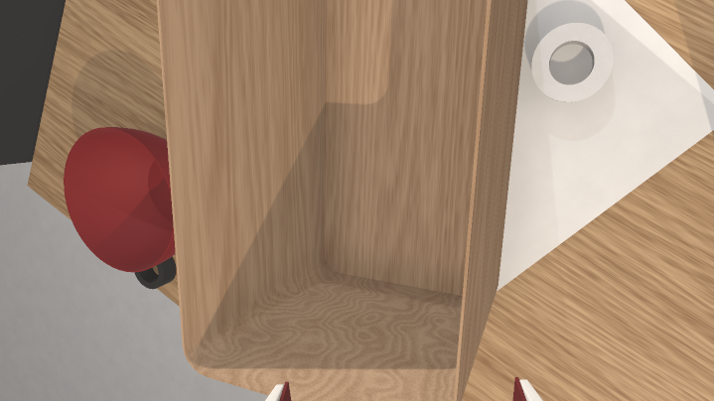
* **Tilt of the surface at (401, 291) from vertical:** 0 degrees
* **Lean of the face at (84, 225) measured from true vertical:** 4 degrees
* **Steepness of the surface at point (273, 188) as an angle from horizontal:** 90 degrees
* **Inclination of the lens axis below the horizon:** 62 degrees
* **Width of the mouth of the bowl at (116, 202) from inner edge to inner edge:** 14.4cm
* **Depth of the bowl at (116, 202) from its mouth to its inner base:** 7.4cm
